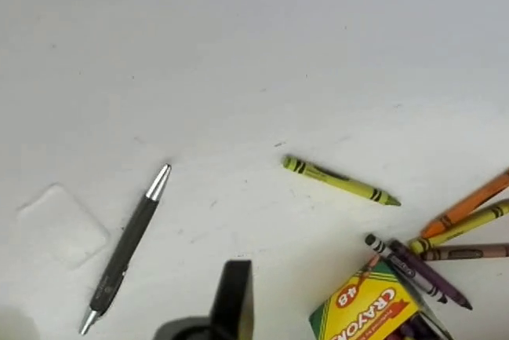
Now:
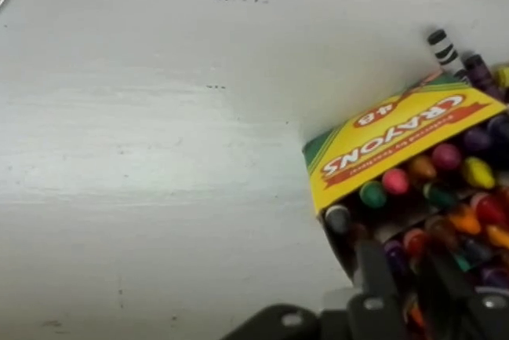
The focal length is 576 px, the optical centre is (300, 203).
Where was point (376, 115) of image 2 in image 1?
[347, 297]
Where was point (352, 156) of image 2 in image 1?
[343, 337]
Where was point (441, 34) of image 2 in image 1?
[372, 236]
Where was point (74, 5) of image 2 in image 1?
[155, 285]
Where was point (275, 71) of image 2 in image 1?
[281, 284]
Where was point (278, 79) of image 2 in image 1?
[284, 287]
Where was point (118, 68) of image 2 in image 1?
[188, 310]
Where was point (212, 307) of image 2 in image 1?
out of view
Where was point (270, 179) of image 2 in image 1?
out of view
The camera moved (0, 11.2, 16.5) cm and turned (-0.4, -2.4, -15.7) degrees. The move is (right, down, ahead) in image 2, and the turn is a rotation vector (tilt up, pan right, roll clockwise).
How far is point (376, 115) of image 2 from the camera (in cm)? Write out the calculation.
Match in image 1: (347, 297)
Lens distortion: small
Corrected for the turn = (347, 297) rotated by (0.4, 2.4, 15.7) degrees = (344, 306)
Parallax in y = 306 − 115 = 191 px
Pixels from centre = 306 − 203 = 103 px
Depth = (focal length × move down − pixels from centre × move ahead) ÷ parallax = (576 × 11.2 − 103 × 16.5) ÷ 191 = (6451.2 − 1699.5) ÷ 191 = 4751.7 ÷ 191 = 24.9 cm
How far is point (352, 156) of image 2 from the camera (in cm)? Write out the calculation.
Match in image 1: (343, 337)
Lens distortion: small
Corrected for the turn = (343, 337) rotated by (0.4, 2.4, 15.7) degrees = (330, 343)
Parallax in y = 343 − 156 = 187 px
Pixels from centre = 343 − 203 = 140 px
Depth = (focal length × move down − pixels from centre × move ahead) ÷ parallax = (576 × 11.2 − 140 × 16.5) ÷ 187 = (6451.2 − 2310) ÷ 187 = 4141.2 ÷ 187 = 22.1 cm
